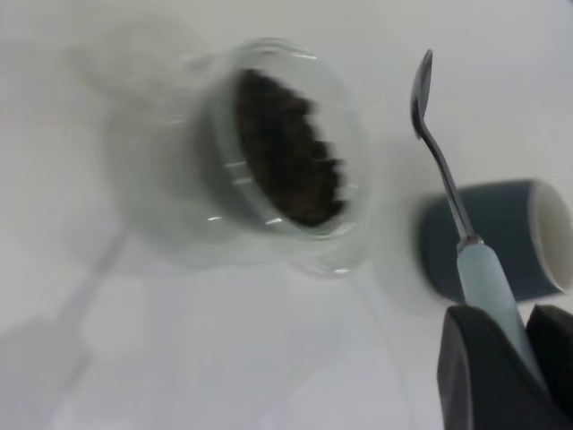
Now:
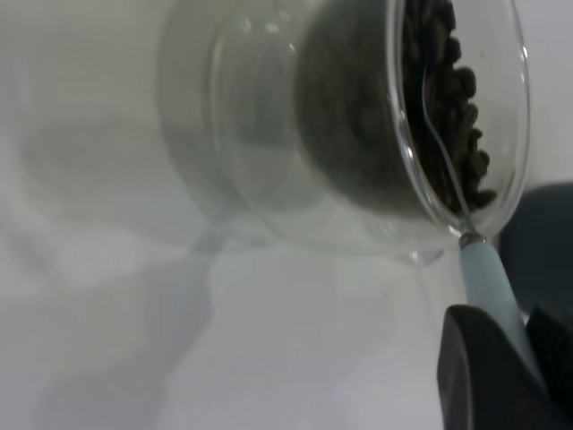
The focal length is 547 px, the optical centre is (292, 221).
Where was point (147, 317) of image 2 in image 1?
[112, 359]
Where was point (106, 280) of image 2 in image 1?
[76, 338]
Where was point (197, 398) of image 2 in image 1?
[163, 414]
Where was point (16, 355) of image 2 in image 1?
[19, 400]
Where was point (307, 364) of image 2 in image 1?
[255, 375]
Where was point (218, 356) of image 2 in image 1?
[175, 381]
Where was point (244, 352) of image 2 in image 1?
[198, 374]
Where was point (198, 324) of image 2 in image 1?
[155, 359]
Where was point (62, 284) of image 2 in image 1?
[44, 345]
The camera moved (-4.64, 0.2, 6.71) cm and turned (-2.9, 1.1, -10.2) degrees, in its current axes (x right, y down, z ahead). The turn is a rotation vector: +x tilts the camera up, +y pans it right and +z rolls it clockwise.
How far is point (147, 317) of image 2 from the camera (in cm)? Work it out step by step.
Match in image 1: (112, 359)
Lens distortion: small
Corrected for the turn = (112, 359) rotated by (2.9, -1.1, 10.2) degrees = (83, 296)
Parallax in x = 83 - 147 = -64 px
Pixels from centre = 83 - 292 = -209 px
Depth = (focal length * move right - pixels from centre * move ahead) / parallax = (547 * (-4.64) - (-209) * 6.71) / (-64) = (-2538.08 - (-1402.39)) / (-64) = -1135.69 / (-64) = 17.7 cm
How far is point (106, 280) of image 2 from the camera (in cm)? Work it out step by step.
Match in image 1: (76, 338)
Lens distortion: small
Corrected for the turn = (76, 338) rotated by (2.9, -1.1, 10.2) degrees = (51, 269)
Parallax in x = 51 - 106 = -55 px
Pixels from centre = 51 - 292 = -241 px
Depth = (focal length * move right - pixels from centre * move ahead) / parallax = (547 * (-4.64) - (-241) * 6.71) / (-55) = (-2538.08 - (-1617.11)) / (-55) = -920.97 / (-55) = 16.7 cm
